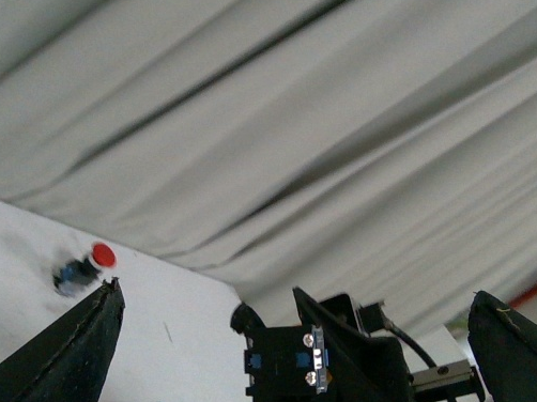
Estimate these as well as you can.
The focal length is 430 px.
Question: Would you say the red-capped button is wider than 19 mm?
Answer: yes

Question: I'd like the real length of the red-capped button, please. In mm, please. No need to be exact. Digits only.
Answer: 82

